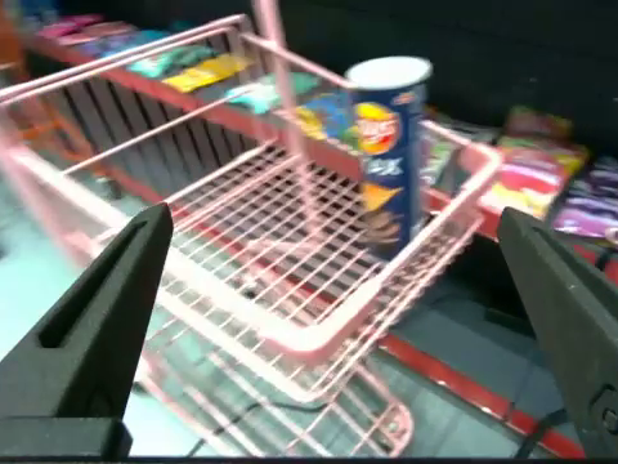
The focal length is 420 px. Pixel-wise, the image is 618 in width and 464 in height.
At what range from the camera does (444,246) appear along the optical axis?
44.8cm

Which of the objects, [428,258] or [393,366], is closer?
[428,258]

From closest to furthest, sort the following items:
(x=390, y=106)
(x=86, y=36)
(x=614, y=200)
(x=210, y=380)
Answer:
(x=390, y=106)
(x=614, y=200)
(x=210, y=380)
(x=86, y=36)

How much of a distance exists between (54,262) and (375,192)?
1.358 m

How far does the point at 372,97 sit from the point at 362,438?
0.720m

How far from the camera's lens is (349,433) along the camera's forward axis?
890 mm

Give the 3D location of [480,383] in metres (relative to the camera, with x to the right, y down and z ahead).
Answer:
(0.368, 0.322, 0.890)

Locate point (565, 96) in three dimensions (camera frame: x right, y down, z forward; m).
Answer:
(0.482, -0.254, 0.786)

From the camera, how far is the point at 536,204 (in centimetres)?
66.3

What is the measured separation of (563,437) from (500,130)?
0.611 m

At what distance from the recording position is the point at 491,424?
897mm

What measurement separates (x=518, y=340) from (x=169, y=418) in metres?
0.804

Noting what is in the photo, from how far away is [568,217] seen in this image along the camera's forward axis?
641 millimetres

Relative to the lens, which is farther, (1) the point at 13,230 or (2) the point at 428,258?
(1) the point at 13,230

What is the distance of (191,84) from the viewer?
40.38 inches

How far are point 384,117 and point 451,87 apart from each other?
0.620 meters

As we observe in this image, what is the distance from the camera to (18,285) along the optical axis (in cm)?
135.6

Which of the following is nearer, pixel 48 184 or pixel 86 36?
pixel 48 184

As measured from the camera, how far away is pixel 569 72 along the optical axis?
0.763 meters

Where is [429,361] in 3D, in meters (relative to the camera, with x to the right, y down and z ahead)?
(0.268, 0.286, 0.928)

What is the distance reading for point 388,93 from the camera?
36.0 cm

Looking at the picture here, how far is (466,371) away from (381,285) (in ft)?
2.303

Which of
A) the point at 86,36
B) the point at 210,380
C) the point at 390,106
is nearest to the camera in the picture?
the point at 390,106
